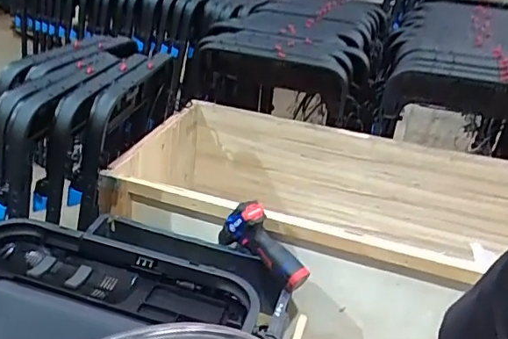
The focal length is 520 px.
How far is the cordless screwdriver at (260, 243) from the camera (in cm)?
106.9
